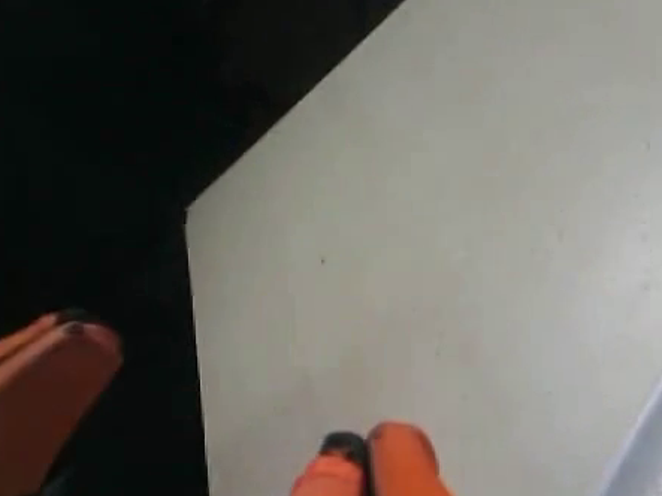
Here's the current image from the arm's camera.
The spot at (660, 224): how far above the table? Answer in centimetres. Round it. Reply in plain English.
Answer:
It's 0 centimetres up.
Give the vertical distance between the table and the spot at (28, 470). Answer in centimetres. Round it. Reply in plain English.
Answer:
It's 16 centimetres up.
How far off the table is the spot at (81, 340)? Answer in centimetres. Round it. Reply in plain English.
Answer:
Its height is 18 centimetres.
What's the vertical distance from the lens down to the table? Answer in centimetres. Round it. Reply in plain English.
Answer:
It's 30 centimetres up.
